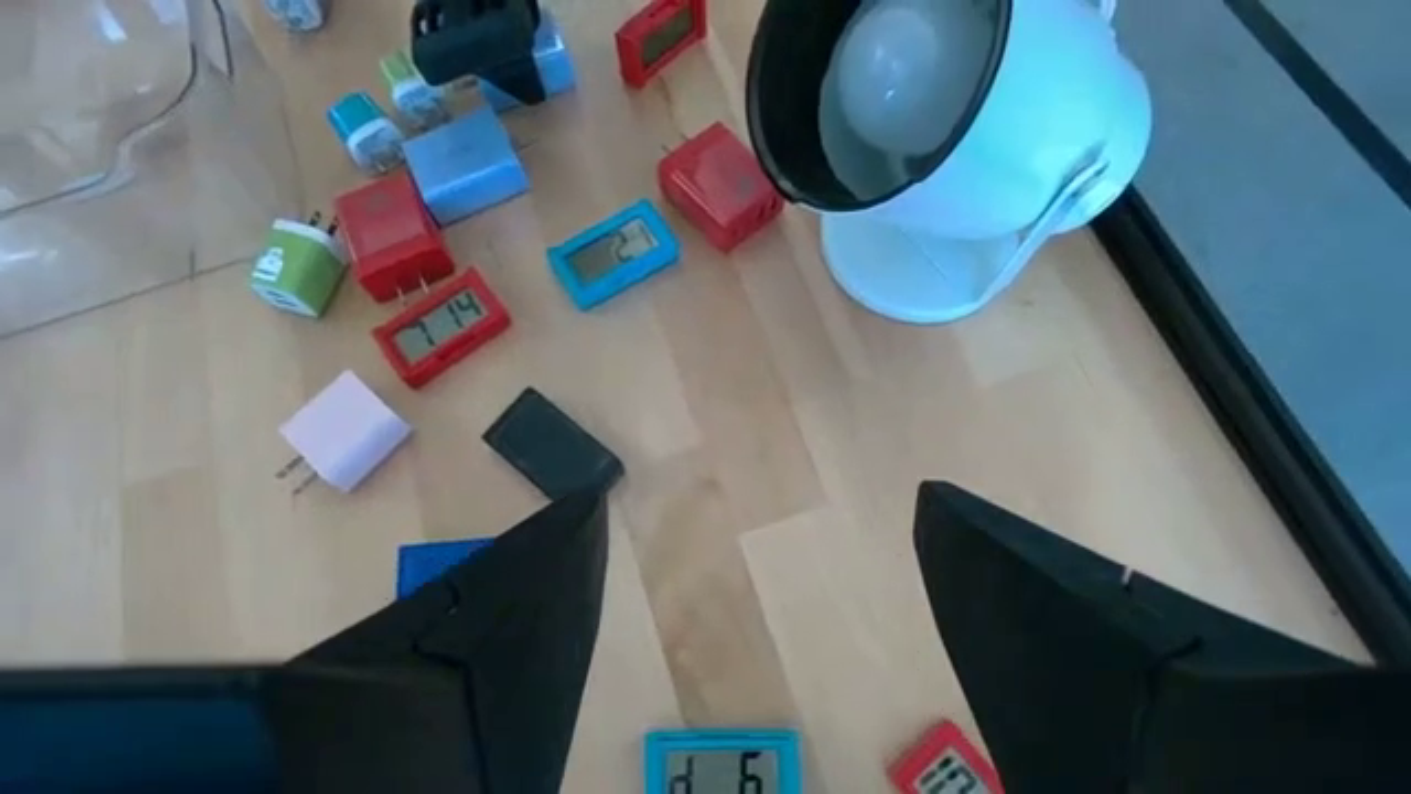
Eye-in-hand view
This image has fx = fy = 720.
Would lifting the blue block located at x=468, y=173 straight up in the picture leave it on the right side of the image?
No.
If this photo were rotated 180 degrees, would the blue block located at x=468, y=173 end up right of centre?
Yes.
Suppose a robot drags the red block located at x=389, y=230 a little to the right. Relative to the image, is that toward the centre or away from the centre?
Toward the centre.
